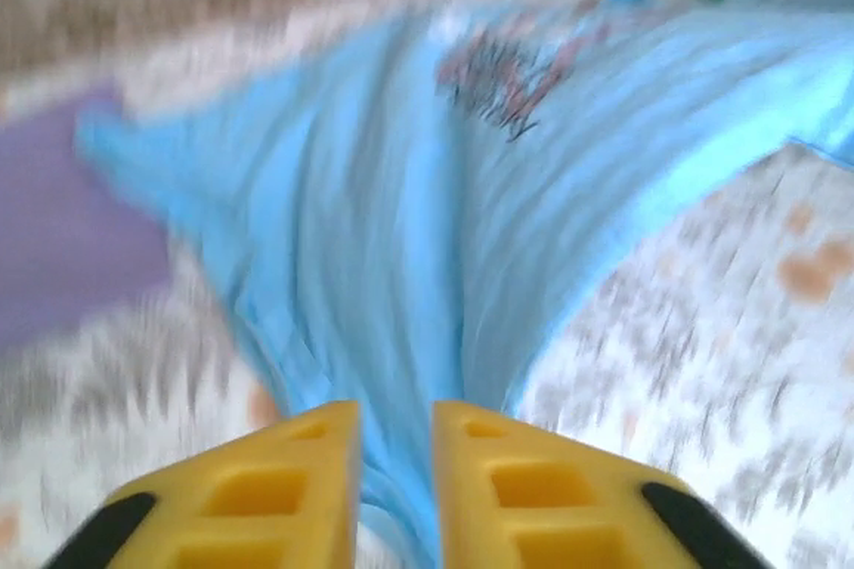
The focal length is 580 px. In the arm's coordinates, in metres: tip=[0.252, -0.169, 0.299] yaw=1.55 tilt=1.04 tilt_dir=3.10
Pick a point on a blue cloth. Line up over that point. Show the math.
Blue cloth: at (412, 250)
Where the gripper would land: (383, 546)
Error right in the image ≈ 0.021 m
Error up in the image ≈ 0.182 m
Image right, in the arm's axes = (cos(yaw), sin(yaw)) = (cos(1.55), sin(1.55)) = (0.021, 1.000)
Image up, in the arm's axes = (-sin(yaw), cos(yaw)) = (-1.000, 0.021)
Move = error right * image right + error up * image up = 0.021 * (0.021, 1.000) + 0.182 * (-1.000, 0.021) = (-0.182, 0.025) m
New position = tip + move = (0.252, -0.169) + (-0.182, 0.025) = (0.070, -0.144) m
Length of the move = sqrt((-0.182)^2 + 0.025^2) = 0.184 m
Lined up before moving (within 0.02 m)? 0.184 >= 0.02, so no
